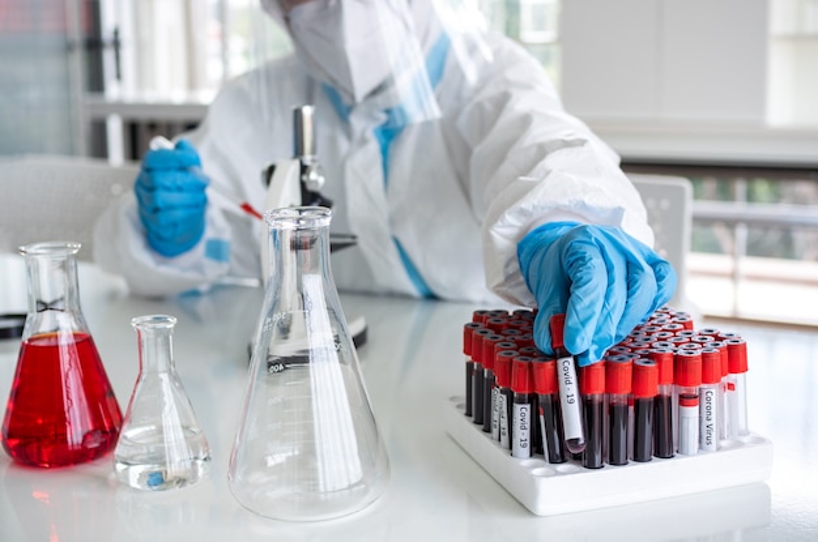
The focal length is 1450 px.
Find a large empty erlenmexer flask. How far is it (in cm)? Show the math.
Location: (305, 391)
Opposite edges: (297, 208), (310, 519)
Size in pixels = √((310 - 297)² + (519 - 208)²) = 311 px
Actual size ≈ 19.0 cm
Distance = focal length · actual size / size in pixels = 1450 · 19.0 / 311 = 88.6 cm
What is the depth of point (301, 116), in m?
1.188
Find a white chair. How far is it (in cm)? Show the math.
Location: (669, 223)
Opposite edges: (659, 175), (689, 311)
Size in pixels = √((689 - 659)² + (311 - 175)²) = 139 px
Actual size ≈ 15.0 cm
Distance = focal length · actual size / size in pixels = 1450 · 15.0 / 139 = 156.5 cm
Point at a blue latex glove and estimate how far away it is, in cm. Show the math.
Location: (592, 285)
Opposite edges: (520, 264), (667, 302)
Size in pixels = √((667 - 520)² + (302 - 264)²) = 152 px
Actual size ≈ 10.1 cm
Distance = focal length · actual size / size in pixels = 1450 · 10.1 / 152 = 96.3 cm
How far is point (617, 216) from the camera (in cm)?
111.8
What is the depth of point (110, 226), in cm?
157.7
